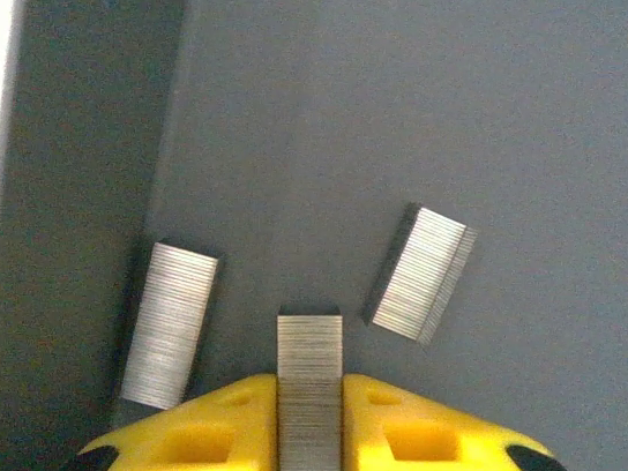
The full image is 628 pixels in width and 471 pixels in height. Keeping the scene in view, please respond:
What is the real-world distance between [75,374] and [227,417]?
26 millimetres

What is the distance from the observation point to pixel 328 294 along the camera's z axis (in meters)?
0.093

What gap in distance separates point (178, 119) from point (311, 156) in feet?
0.086

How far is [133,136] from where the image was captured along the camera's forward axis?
7.4 centimetres

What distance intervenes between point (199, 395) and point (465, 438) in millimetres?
54

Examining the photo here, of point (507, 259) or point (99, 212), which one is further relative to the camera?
point (507, 259)

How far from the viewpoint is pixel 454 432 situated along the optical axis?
0.069 metres

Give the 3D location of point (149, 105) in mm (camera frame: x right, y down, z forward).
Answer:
(-28, -22, 77)

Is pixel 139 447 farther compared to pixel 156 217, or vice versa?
pixel 156 217

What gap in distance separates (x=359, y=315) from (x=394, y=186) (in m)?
0.027

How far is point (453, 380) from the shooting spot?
0.098 m

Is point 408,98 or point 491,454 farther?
point 408,98

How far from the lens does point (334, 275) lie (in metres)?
0.092

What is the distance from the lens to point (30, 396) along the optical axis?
6.0 centimetres

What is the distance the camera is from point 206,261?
8.4 centimetres

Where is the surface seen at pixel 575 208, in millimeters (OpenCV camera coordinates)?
(54, -6, 94)

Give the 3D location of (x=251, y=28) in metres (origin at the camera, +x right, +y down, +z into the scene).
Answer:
(-0.012, -0.039, 0.084)

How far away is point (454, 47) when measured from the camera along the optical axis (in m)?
0.087

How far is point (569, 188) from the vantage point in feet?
0.307

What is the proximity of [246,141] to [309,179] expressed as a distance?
0.014 m

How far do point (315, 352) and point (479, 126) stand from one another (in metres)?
0.055
